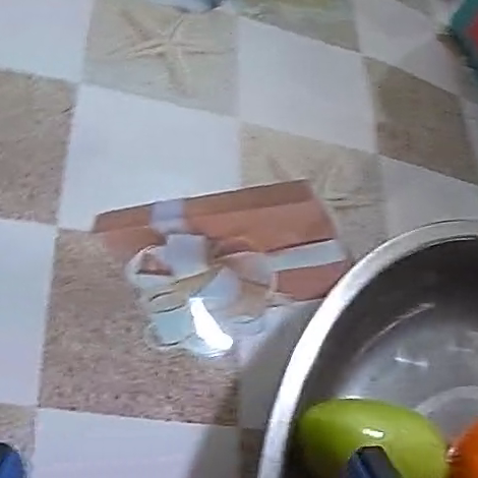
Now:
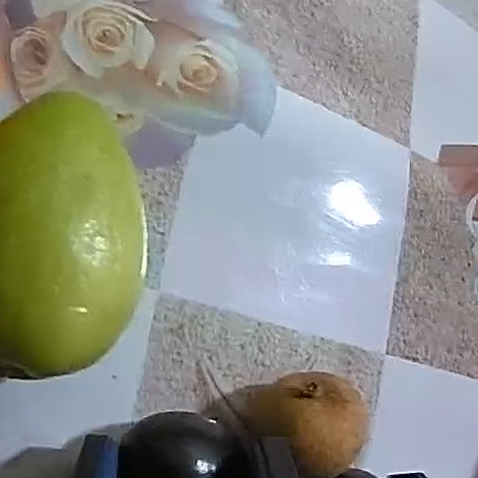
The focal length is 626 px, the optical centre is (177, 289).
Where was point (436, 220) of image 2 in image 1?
[89, 281]
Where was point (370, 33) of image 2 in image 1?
[18, 136]
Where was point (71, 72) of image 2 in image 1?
out of view
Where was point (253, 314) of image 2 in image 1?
out of view
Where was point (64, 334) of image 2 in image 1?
out of view
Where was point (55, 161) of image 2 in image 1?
out of view
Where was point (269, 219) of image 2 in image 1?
out of view
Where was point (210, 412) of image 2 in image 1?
out of view
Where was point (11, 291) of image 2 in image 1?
out of view
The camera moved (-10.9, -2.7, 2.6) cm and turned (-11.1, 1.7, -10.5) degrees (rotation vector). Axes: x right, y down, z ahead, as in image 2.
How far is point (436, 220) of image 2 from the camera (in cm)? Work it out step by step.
In image 1: (89, 281)
Lens distortion: too large to triangulate
Estimated depth ~ 17.7 cm
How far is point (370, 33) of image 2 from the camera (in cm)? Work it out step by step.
In image 1: (18, 136)
Lens distortion: too large to triangulate
Estimated depth ~ 17.5 cm
